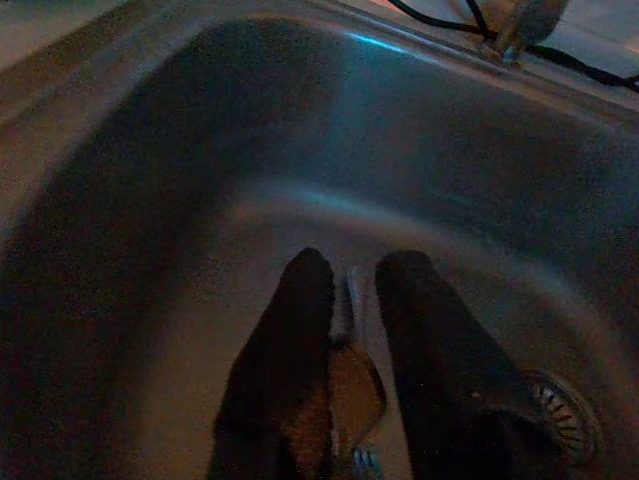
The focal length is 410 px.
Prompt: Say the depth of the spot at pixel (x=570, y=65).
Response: 38.1 cm

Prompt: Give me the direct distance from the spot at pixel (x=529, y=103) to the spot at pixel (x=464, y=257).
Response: 15.7 cm

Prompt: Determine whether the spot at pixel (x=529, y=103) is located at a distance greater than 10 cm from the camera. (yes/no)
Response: yes

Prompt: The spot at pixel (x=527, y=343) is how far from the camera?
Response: 38.5 cm

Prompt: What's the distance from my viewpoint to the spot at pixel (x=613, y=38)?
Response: 37.4 cm

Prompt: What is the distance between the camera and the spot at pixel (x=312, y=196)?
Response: 36.9 cm

